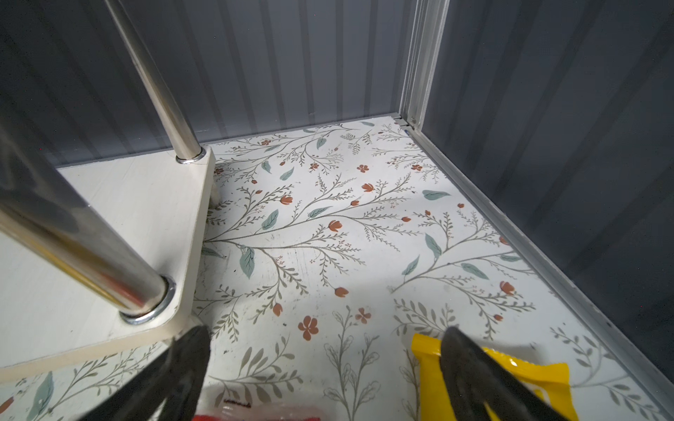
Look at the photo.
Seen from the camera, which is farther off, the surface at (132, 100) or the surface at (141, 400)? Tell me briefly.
The surface at (132, 100) is further.

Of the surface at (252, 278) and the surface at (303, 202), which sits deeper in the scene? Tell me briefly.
The surface at (303, 202) is deeper.

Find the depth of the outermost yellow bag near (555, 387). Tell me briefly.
142 mm, roughly.

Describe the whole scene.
A white surface printed with leafy stems and small reddish flowers is bordered by dark ribbed panels. On the left is a white shelf or platform with shiny metal poles. Near the dark gripper fingers at the bottom are a yellow packet and part of something red.

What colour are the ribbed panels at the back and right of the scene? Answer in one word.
Grey

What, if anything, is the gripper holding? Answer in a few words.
Nothing, its fingers are open

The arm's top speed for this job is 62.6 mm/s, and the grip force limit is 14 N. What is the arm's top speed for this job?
The arm's top speed is 62.6 mm/s.

